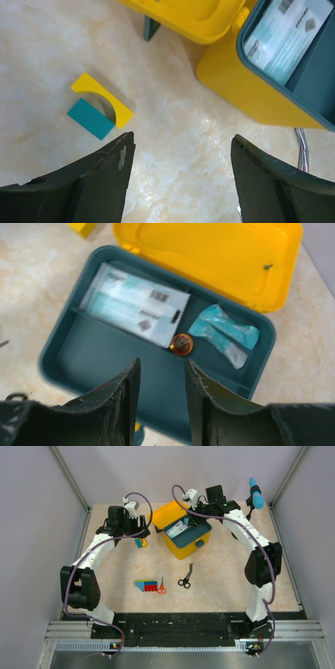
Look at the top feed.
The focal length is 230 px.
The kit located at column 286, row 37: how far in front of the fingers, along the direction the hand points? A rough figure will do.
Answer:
5 in
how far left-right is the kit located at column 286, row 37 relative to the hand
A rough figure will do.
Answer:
4 in right
